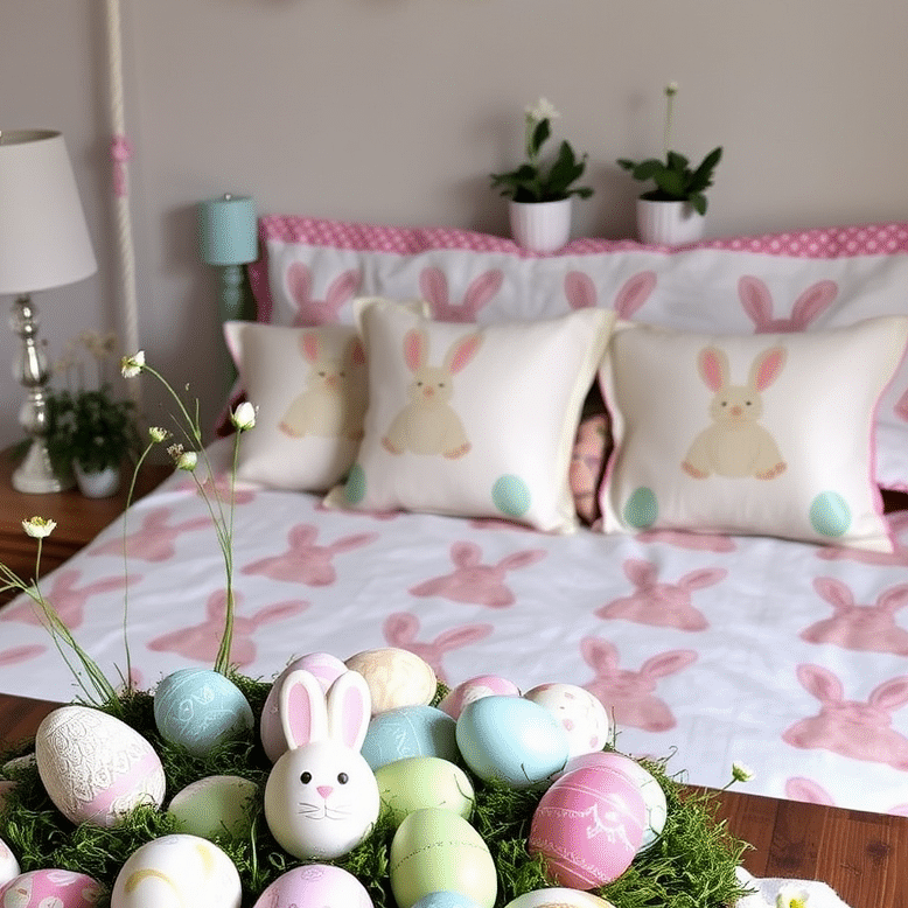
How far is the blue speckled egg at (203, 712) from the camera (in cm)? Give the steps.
Opposite edges: (154, 712), (253, 712)
True size ≈ 8.0 cm
Size in the image = 253 − 154 = 99 px
Focal length ≈ 1490 px
Distance from the camera = focal length × true size / size in the image = 1490 × 8.0 / 99 = 120.4 cm
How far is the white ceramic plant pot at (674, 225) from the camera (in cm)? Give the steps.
Opposite edges: (636, 222), (704, 222)
True size ≈ 12.2 cm
Size in the image = 704 − 636 = 68 px
Distance from the camera = focal length × true size / size in the image = 1490 × 12.2 / 68 = 267.3 cm
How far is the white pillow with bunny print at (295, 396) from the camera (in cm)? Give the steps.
Opposite edges: (295, 327), (295, 490)
True size ≈ 29.0 cm
Size in the image = 490 − 327 = 163 px
Distance from the camera = focal length × true size / size in the image = 1490 × 29.0 / 163 = 265.1 cm
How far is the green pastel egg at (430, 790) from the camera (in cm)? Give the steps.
Opposite edges: (378, 791), (473, 791)
True size ≈ 7.0 cm
Size in the image = 473 − 378 = 95 px
Distance from the camera = focal length × true size / size in the image = 1490 × 7.0 / 95 = 109.8 cm
